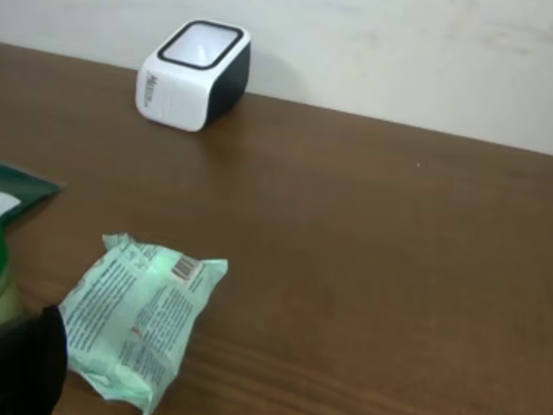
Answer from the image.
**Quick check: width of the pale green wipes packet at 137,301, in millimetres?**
Best guess: 66 millimetres.

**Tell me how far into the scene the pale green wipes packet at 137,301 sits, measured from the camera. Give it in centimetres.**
Looks like 27.7 centimetres.

